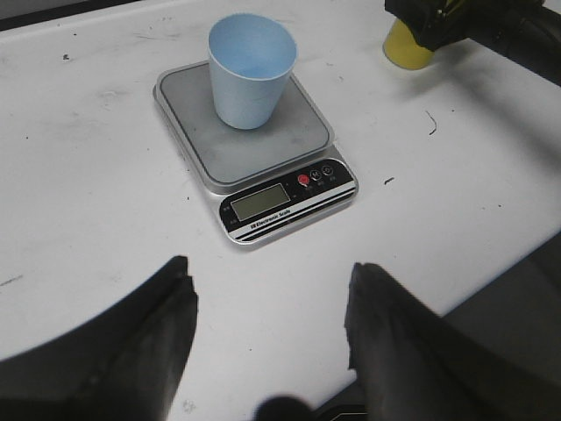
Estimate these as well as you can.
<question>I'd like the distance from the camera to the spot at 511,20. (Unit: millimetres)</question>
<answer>I'd estimate 428mm.</answer>
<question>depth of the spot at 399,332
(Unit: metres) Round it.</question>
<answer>0.09m, roughly.</answer>
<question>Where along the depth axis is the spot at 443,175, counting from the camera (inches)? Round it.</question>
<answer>The spot at 443,175 sits about 19in away.</answer>
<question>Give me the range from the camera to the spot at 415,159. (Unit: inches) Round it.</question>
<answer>Around 19in.</answer>
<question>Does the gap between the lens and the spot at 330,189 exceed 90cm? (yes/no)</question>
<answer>no</answer>
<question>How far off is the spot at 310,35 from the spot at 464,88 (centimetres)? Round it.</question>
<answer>Roughly 21cm.</answer>
